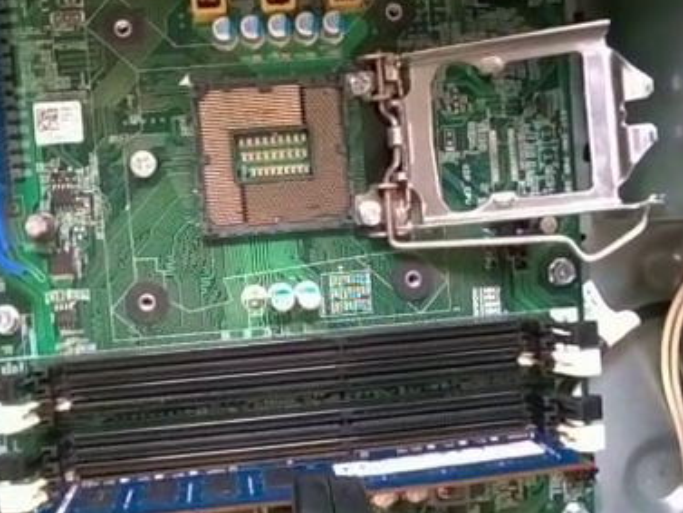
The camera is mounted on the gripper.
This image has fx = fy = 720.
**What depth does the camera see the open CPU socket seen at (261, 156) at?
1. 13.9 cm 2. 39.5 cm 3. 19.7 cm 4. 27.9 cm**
3. 19.7 cm

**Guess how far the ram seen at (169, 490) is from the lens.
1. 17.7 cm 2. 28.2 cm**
1. 17.7 cm

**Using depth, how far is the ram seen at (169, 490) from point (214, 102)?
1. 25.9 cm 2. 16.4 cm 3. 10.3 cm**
3. 10.3 cm

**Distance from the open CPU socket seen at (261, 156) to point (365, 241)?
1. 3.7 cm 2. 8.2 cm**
1. 3.7 cm

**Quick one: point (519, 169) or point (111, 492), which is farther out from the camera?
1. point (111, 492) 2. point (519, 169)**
2. point (519, 169)

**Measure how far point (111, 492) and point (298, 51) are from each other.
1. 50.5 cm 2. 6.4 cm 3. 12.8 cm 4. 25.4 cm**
3. 12.8 cm

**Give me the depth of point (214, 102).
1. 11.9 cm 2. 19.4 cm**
2. 19.4 cm

